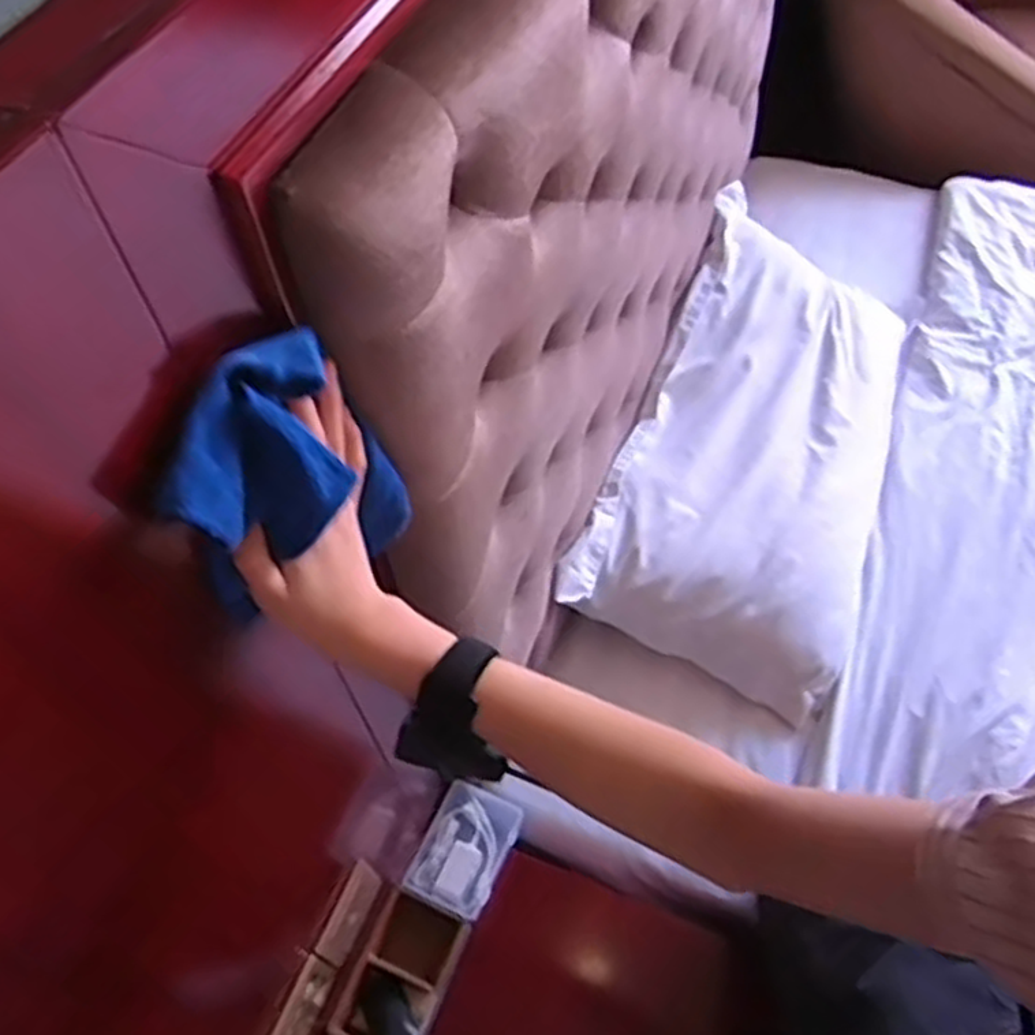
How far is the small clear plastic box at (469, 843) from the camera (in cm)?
104.5
